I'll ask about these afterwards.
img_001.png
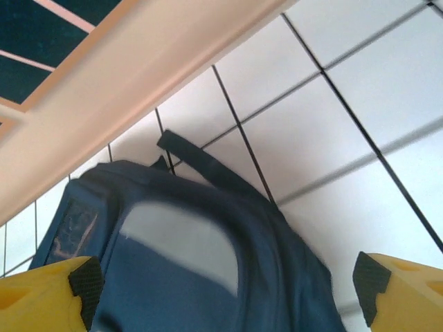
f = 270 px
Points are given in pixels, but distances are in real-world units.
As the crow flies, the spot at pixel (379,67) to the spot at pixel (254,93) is 5 inches.
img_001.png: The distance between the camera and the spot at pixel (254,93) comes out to 12 inches.
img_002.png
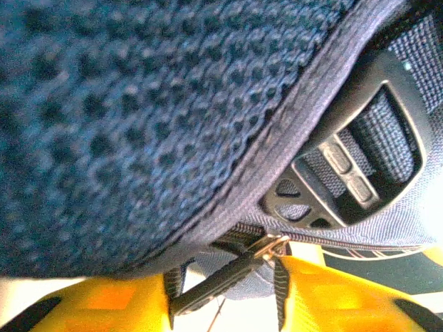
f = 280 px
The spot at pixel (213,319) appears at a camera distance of 9 inches.
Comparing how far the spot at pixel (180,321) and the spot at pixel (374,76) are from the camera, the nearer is the spot at pixel (374,76).
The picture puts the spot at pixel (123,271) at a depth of 3 inches.
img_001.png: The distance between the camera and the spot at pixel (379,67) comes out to 10 inches.
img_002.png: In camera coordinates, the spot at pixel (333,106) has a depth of 3 inches.
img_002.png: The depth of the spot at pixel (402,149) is 3 inches.
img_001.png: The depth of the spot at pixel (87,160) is 17 inches.
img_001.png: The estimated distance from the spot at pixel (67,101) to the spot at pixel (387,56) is 15 inches.
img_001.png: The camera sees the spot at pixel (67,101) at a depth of 14 inches.
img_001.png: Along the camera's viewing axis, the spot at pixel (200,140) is 13 inches out.
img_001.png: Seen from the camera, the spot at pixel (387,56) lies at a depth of 10 inches.
